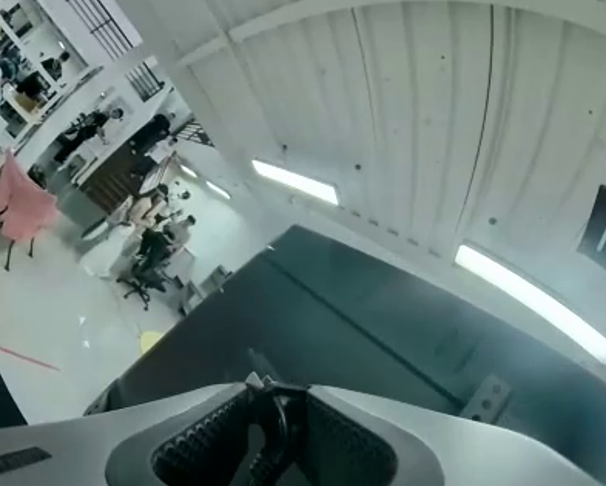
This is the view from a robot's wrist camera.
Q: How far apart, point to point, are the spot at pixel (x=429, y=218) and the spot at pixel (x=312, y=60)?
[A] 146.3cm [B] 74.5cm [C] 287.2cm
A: A
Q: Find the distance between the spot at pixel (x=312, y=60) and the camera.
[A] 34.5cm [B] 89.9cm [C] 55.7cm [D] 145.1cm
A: D
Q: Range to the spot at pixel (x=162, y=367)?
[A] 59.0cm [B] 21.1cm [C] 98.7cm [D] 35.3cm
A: D
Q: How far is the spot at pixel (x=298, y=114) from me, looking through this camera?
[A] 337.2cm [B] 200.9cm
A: B
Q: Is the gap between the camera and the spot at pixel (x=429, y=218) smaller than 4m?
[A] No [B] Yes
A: B
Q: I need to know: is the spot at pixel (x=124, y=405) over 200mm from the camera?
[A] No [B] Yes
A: B
